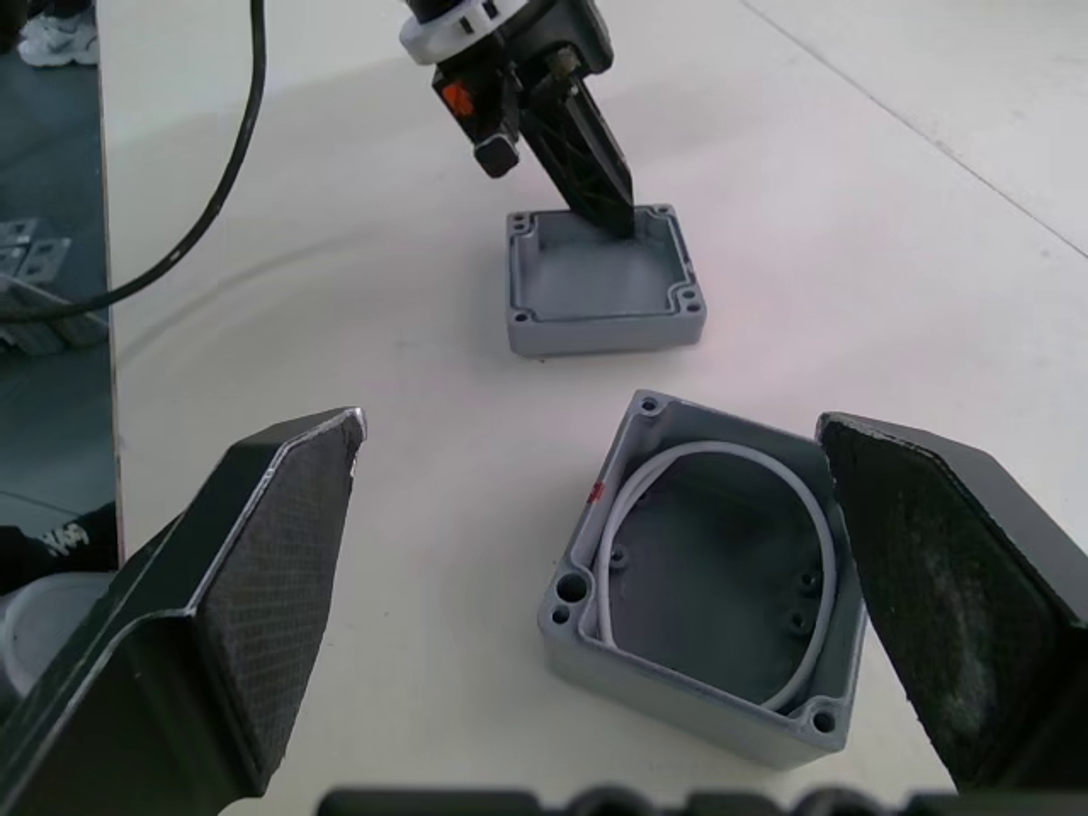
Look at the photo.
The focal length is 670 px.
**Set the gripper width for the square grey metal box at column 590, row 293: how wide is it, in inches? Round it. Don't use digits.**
three inches

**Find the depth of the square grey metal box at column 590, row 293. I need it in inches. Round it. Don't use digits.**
ten inches

